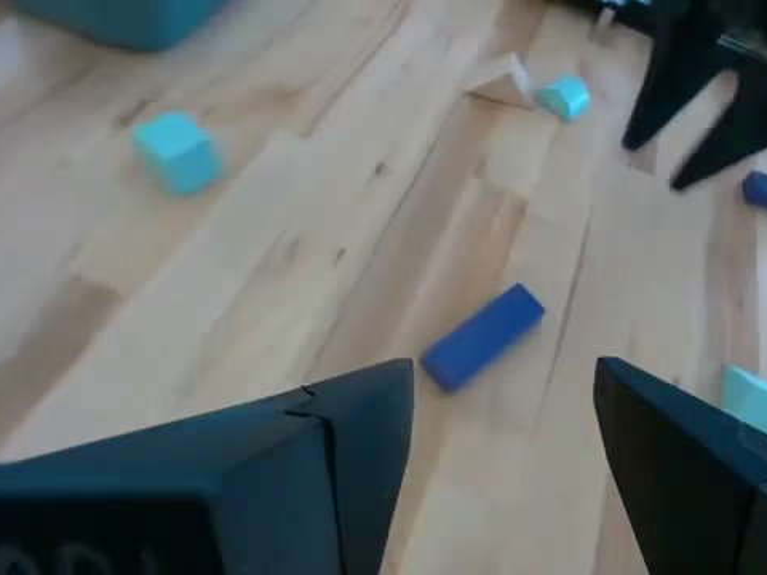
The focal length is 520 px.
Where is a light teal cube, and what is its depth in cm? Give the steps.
Location: (173, 141)
Endpoints: (149, 169), (209, 137)
Apparent size = sqrt((209 - 149)^2 + (169 - 137)^2) = 68 px
Physical size: about 3.8 cm
Depth = focal length * physical size / apparent size = 520 * 3.8 / 68 = 29.1 cm
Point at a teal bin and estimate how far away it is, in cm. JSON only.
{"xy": [135, 24], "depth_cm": 33.3}
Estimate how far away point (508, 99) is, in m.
0.417
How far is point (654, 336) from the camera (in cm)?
32.6
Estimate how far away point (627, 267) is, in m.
0.352
